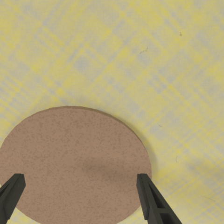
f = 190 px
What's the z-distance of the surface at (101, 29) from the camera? about 0.095 meters
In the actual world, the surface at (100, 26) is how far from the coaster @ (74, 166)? about 0.084 meters
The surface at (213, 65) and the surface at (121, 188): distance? about 0.093 meters
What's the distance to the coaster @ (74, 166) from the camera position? about 0.122 meters
